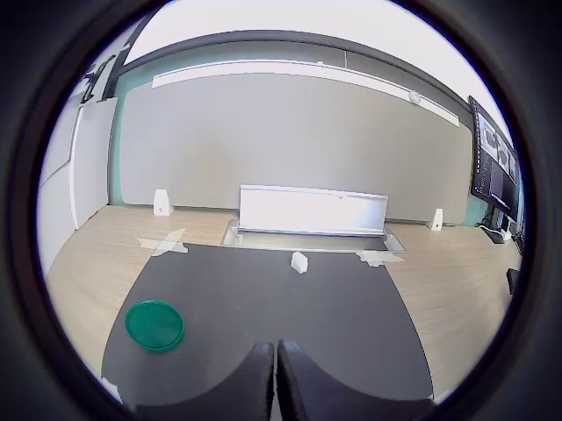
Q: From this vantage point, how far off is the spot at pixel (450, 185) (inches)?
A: About 19.7 in.
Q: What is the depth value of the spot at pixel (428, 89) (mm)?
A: About 439 mm.
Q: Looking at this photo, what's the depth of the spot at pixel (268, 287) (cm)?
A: About 32.7 cm.
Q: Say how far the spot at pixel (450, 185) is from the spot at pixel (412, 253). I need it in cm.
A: About 26.4 cm.
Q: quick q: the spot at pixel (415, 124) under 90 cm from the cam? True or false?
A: True.
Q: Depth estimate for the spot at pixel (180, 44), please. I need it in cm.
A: About 33.7 cm.
